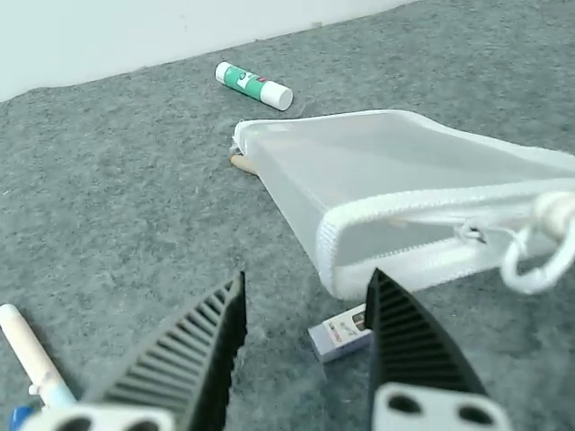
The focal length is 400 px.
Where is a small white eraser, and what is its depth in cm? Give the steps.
Position in the image: (340, 335)
Opposite edges: (335, 316), (350, 351)
Span in pixels = √((350 − 335)² + (351 − 316)²) = 38 px
Actual span ≈ 1.9 cm
Distance = focal length × actual span / span in pixels = 400 × 1.9 / 38 = 20.0 cm
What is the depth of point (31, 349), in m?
0.23
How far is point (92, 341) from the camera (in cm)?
23.6
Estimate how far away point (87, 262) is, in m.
0.27
